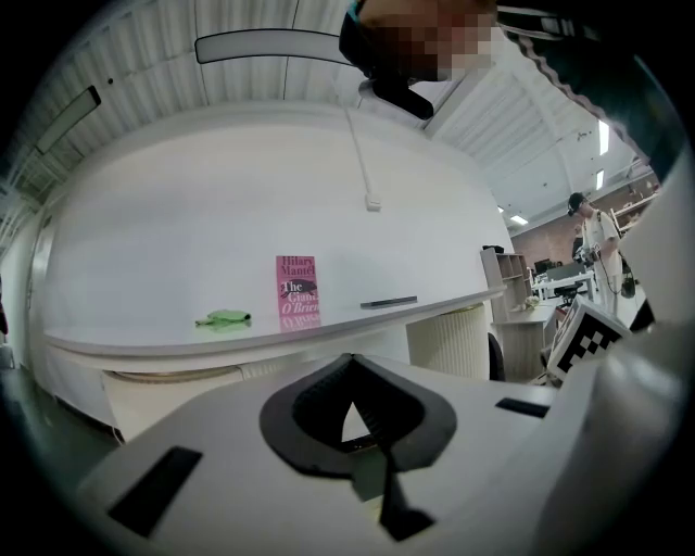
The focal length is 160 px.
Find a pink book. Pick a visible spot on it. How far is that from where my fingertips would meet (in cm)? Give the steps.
Where the fingertips would meet: pixel (359, 350), depth ~ 11.0 cm
Pink book: pixel (299, 292), depth ~ 62.5 cm
Ahead = object depth - fingertip depth = 62.5 - 11.0 = 51.5 cm
Right of the fingertips ~ -19.9 cm
Down from the fingertips ~ 1.6 cm
Total distance = sqrt(ahead**2 + right**2 + down**2) = sqrt(51.5**2 + (-19.9)**2 + 1.6**2) = 55.2 cm
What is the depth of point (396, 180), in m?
1.031
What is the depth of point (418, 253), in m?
0.928
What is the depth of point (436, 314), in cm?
27.7
